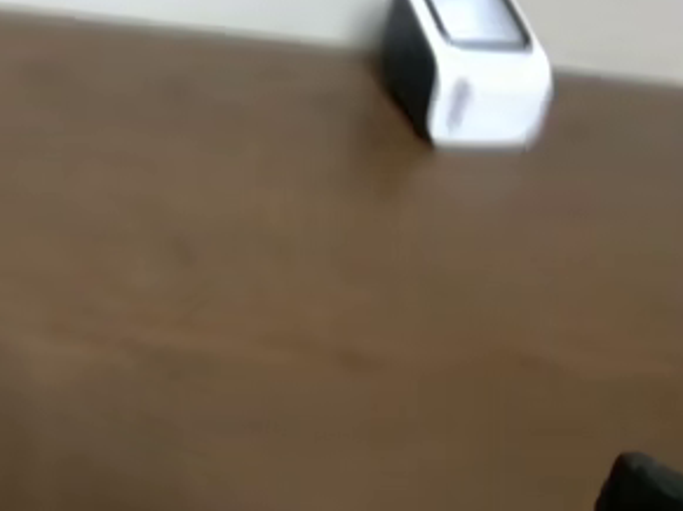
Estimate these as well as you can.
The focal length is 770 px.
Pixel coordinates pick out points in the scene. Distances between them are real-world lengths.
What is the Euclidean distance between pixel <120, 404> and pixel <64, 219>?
Approx. 12.1 cm
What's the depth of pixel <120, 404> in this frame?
Approx. 29.5 cm
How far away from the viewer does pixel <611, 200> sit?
Approx. 52.7 cm
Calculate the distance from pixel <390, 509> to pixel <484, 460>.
Approx. 5.2 cm
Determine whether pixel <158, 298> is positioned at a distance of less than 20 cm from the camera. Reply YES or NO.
NO
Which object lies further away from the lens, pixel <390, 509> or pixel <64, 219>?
Pixel <64, 219>
